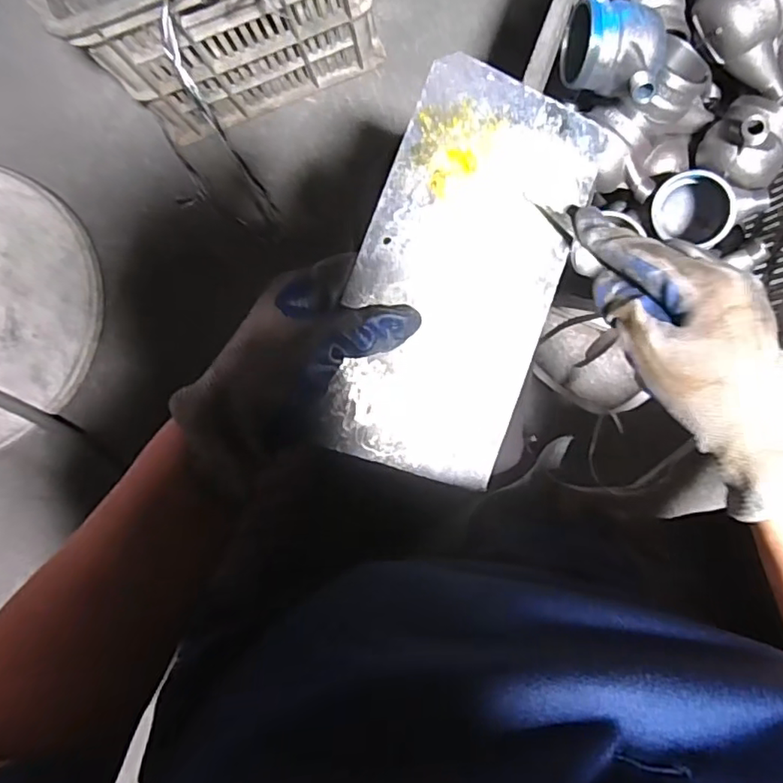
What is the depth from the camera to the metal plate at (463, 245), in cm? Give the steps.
Edges: (521, 83), (387, 467)
Physical span across the line of sight ≈ 24.1 cm
Span in pixels = √((521 - 387)² + (467 - 83)²) = 407 px
Focal length ≈ 570 px
Depth = focal length × physical span / span in pixels = 570 × 24.1 / 407 = 33.8 cm
